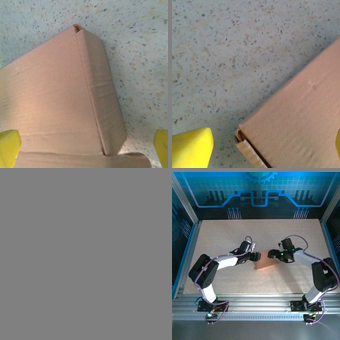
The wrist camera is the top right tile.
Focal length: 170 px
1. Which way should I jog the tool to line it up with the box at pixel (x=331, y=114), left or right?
right
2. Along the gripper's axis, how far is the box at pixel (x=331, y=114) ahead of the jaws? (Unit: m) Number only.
0.025
